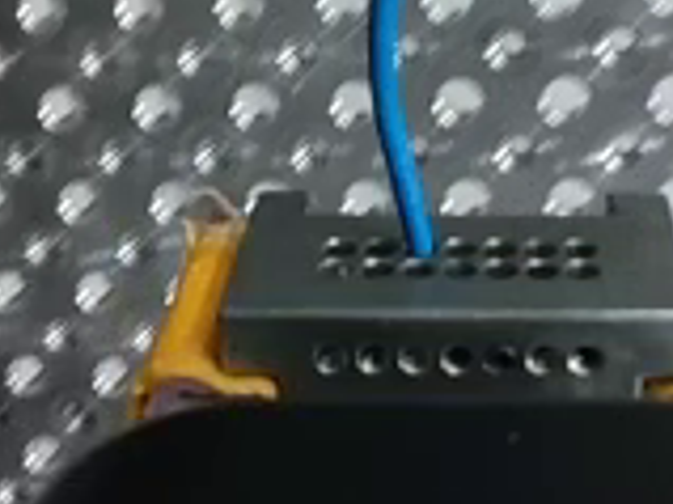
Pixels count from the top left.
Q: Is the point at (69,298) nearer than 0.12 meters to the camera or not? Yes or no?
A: no
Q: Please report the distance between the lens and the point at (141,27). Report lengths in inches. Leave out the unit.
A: 9.7
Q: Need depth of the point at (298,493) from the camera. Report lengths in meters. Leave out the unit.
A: 0.079
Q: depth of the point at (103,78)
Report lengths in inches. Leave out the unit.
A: 10.0
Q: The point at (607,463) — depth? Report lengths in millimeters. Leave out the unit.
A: 79
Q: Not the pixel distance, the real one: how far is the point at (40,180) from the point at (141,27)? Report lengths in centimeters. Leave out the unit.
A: 4.1
